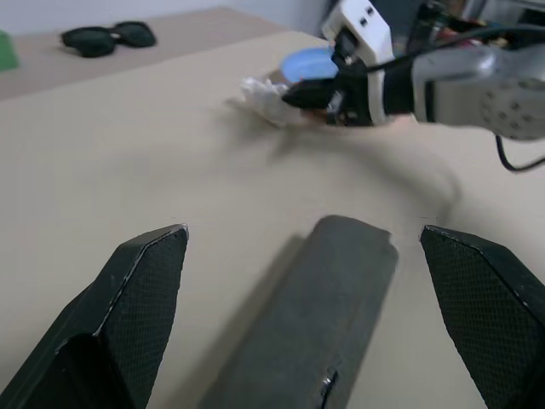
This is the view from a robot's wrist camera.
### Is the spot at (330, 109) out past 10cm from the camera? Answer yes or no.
Yes.

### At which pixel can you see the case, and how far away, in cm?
(316, 308), 17.5cm

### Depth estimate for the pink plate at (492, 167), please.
Not in frame.

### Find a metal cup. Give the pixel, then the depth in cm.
Not in frame.

